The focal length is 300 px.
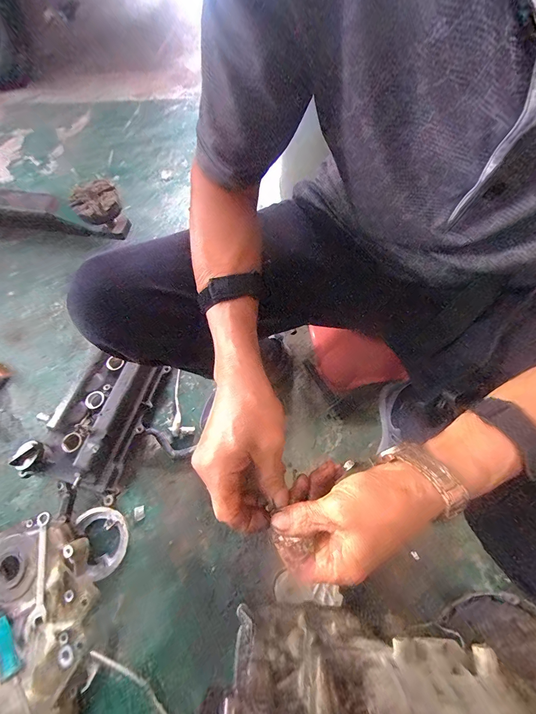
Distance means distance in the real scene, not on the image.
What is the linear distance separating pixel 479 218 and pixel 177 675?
75.5cm

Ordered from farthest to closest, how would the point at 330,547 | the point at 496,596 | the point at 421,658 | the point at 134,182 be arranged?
the point at 134,182
the point at 496,596
the point at 421,658
the point at 330,547

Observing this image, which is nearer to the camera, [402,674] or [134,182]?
[402,674]

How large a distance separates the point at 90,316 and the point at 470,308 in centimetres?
42.6

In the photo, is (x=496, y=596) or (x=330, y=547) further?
(x=496, y=596)

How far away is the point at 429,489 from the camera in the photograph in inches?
8.23

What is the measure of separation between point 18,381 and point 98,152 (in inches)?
28.42

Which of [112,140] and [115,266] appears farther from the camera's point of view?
[112,140]

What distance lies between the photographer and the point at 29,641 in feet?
1.52

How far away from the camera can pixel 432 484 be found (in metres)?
0.21

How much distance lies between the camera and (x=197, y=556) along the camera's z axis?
570 mm

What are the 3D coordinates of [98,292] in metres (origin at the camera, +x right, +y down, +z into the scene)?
(-0.182, -0.069, 0.322)

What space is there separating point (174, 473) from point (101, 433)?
162mm

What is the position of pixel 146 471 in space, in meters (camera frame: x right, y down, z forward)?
(-0.247, 0.233, 0.608)

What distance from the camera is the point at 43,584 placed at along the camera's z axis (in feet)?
1.60

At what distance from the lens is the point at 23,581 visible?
0.50 metres

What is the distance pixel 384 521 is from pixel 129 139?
1248 millimetres

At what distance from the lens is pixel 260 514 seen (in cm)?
23.3

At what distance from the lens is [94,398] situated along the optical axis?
0.59 metres

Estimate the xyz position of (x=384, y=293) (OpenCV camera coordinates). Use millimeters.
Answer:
(147, -80, 380)

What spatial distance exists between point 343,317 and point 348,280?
0.163 feet

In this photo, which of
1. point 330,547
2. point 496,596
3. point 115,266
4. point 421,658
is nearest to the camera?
point 330,547

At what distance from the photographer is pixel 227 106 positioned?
0.24 meters
